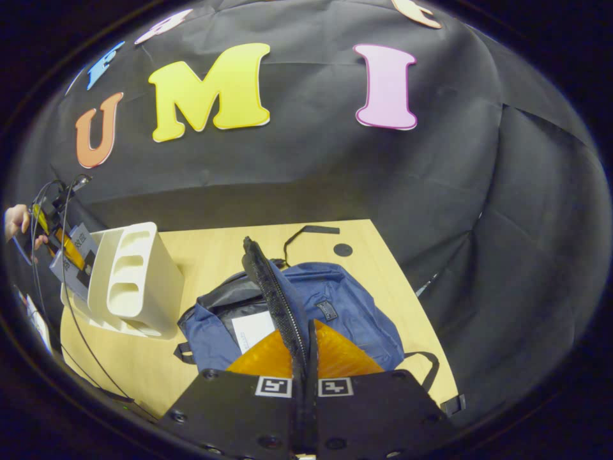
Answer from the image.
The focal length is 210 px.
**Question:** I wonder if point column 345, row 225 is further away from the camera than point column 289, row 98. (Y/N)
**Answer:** Y.

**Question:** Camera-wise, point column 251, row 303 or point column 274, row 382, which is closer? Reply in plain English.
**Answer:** Between point column 251, row 303 and point column 274, row 382, the one closer to the camera is point column 274, row 382.

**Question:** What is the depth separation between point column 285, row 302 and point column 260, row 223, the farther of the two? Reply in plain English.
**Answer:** Relative to point column 285, row 302, point column 260, row 223 is further back by 57.0cm.

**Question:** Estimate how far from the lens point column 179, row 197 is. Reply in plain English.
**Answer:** The distance between the lens and point column 179, row 197 is 57.6cm.

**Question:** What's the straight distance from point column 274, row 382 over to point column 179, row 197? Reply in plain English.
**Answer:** Between point column 274, row 382 and point column 179, row 197, the distance is 67.4cm.

